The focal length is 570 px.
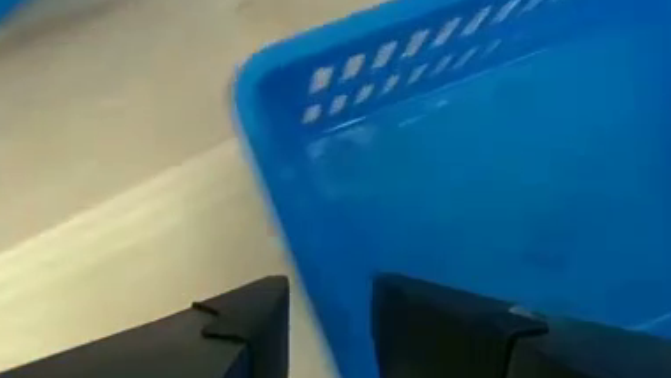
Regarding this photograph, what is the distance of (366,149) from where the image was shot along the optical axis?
16.9 cm

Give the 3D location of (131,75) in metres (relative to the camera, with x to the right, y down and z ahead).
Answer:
(-0.059, -0.033, 0.161)

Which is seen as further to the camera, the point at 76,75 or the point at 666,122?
the point at 666,122

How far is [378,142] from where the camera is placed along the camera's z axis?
170 mm

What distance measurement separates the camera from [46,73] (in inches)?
6.16

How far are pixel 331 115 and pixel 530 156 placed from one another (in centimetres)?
6.3

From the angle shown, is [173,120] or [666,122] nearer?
[173,120]

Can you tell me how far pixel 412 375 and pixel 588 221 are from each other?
12.2cm

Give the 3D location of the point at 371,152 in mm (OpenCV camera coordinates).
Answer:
(10, -10, 170)

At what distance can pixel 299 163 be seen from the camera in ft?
0.543

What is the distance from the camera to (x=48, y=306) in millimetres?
154

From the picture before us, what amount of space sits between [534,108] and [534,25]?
2.5 cm

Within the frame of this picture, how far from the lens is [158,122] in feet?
0.532

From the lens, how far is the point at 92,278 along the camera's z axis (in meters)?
0.157

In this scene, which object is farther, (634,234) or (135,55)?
(634,234)

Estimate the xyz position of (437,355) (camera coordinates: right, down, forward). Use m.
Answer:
(0.013, 0.021, 0.074)

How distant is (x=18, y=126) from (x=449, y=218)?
0.128m

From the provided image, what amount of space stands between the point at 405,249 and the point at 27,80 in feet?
0.393

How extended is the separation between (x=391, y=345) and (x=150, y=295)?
0.317 ft

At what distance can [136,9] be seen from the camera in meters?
0.162

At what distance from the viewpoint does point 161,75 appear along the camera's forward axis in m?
0.163
